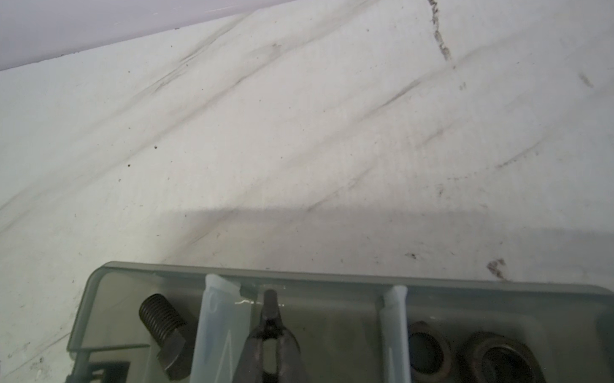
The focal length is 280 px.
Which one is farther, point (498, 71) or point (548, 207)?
point (498, 71)

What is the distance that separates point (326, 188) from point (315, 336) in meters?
0.076

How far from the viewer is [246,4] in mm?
264

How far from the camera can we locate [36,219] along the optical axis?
19.3cm

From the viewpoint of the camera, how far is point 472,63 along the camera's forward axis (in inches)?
7.84

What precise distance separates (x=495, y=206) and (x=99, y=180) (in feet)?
0.846

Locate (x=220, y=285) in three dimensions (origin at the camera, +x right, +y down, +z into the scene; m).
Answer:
(-0.034, 0.034, 0.106)

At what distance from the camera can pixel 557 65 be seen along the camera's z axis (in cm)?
19.1

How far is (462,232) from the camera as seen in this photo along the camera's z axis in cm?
15.8

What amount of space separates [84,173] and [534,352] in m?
0.288

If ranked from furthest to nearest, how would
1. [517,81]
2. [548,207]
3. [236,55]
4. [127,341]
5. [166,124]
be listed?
1. [236,55]
2. [166,124]
3. [517,81]
4. [548,207]
5. [127,341]

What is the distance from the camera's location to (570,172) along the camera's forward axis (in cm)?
16.4

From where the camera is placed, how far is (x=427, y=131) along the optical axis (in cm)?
18.3

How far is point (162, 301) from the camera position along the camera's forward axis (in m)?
0.143

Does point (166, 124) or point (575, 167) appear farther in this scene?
point (166, 124)

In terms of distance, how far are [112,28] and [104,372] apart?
324mm

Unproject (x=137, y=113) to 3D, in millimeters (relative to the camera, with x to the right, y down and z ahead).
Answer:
(-143, -61, 223)

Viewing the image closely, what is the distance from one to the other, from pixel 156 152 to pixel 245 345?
0.552ft

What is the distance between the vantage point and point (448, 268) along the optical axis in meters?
0.151

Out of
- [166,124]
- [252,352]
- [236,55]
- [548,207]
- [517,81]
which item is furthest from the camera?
[236,55]

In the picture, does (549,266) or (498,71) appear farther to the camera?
(498,71)

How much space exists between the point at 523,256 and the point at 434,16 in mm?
164

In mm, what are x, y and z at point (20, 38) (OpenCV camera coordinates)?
(-334, -169, 289)
